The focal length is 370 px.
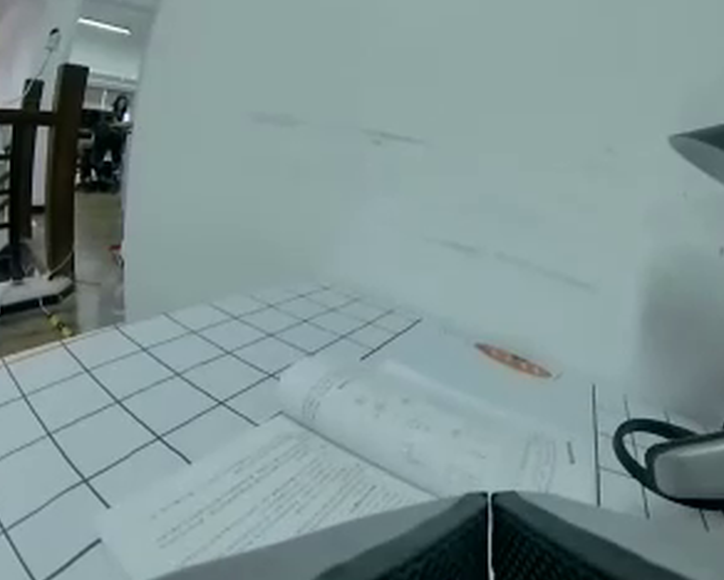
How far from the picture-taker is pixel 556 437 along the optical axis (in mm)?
355

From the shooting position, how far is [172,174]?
3.525 feet

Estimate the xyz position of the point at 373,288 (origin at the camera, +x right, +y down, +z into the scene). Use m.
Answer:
(0.020, -0.002, 0.707)

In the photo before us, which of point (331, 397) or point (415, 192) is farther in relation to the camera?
point (415, 192)

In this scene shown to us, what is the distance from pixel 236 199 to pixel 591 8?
815mm

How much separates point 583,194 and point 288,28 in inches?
28.47

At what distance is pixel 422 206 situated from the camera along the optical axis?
63.2 cm

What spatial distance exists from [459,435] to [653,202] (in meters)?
0.439

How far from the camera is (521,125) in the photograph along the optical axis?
1.696 feet

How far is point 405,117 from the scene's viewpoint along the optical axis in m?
0.632

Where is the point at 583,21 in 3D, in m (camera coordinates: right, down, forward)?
(0.305, -0.423, 0.435)

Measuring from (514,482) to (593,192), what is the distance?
0.439m

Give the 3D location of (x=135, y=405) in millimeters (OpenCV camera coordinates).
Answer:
(-213, 101, 334)

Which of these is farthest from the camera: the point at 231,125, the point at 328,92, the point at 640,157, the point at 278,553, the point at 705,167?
the point at 231,125

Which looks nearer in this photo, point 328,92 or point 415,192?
point 415,192

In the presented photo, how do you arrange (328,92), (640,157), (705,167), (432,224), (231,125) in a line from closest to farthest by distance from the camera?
(705,167)
(640,157)
(432,224)
(328,92)
(231,125)

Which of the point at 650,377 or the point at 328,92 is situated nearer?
the point at 650,377

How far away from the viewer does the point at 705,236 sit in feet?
1.237

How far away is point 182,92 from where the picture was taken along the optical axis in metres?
1.025

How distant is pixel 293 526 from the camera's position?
0.758 feet

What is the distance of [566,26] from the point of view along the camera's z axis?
0.452m

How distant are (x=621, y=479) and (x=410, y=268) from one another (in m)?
0.469

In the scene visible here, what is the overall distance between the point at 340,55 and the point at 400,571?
32.20 inches
